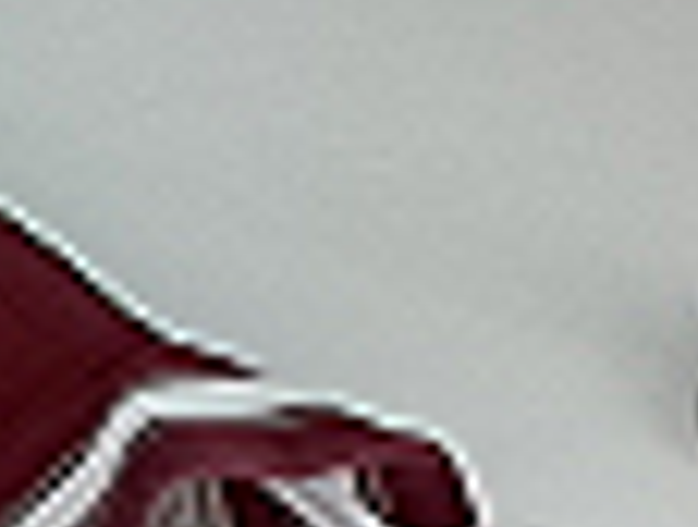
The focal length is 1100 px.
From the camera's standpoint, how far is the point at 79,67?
35.4cm

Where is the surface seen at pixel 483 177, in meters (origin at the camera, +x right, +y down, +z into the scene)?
(0.037, -0.024, 0.336)

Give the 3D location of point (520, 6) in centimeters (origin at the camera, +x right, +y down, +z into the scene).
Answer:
(5.0, -7.7, 35.5)

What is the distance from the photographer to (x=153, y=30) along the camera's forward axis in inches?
14.06

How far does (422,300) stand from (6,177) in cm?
13.5

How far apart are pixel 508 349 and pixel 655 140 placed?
75mm

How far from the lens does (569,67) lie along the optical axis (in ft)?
1.140

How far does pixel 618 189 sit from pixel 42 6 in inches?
7.48

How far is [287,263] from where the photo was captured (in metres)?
0.327

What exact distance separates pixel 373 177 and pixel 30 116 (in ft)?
0.366

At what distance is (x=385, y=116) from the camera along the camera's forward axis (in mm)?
344

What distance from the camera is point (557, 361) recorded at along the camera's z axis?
315mm

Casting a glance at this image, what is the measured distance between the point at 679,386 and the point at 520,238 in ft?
0.191

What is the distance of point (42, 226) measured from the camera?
0.333 meters

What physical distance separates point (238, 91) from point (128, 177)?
1.72 inches

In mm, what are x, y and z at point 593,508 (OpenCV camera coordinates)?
(63, 65, 301)

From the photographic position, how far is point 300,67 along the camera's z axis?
35.0 centimetres

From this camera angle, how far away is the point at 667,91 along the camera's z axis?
1.128 ft
